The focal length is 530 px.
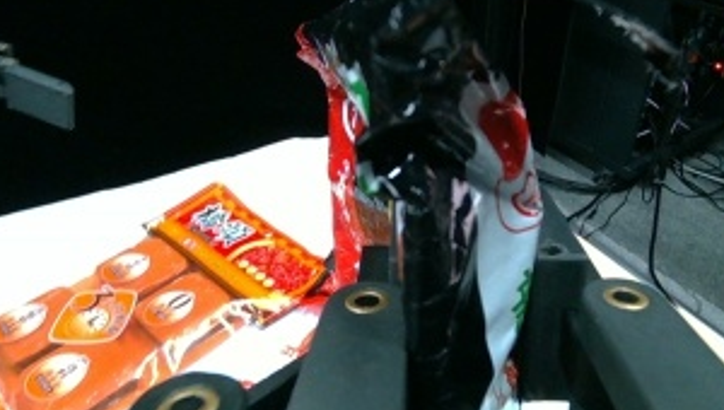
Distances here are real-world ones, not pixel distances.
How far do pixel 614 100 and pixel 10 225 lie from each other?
146.9 cm

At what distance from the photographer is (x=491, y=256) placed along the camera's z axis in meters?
0.068

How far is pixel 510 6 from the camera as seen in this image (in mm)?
1398

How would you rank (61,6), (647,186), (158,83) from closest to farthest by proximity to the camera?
(61,6) → (158,83) → (647,186)

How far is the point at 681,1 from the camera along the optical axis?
919 mm

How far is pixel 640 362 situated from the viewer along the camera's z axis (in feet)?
0.192

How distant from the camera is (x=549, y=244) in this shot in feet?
0.260

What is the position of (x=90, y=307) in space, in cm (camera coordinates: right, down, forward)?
(-20.3, 7.7, 42.5)

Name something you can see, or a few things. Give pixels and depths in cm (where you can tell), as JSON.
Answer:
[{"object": "orange packet", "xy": [117, 324], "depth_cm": 41.3}, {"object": "crumpled pouch", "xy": [442, 131]}]

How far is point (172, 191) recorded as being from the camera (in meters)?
0.581

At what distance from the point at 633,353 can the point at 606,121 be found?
164.9 cm

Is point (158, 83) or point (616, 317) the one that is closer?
point (616, 317)

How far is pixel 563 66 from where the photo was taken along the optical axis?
1493 millimetres

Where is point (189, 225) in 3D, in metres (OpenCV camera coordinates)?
(-0.162, 0.018, 0.524)

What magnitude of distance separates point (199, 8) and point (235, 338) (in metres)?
0.947

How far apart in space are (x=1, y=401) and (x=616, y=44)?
1.511 meters

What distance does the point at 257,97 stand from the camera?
1.328 m

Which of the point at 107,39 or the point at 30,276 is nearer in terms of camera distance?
the point at 30,276
